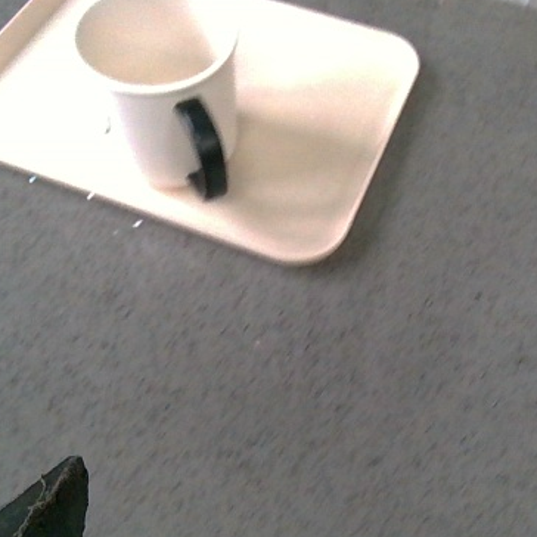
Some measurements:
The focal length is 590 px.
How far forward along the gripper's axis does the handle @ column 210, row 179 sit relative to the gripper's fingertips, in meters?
Close to 0.26 m.
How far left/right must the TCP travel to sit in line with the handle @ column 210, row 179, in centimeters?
Looks like 5 cm left.
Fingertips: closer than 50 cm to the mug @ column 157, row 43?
Yes
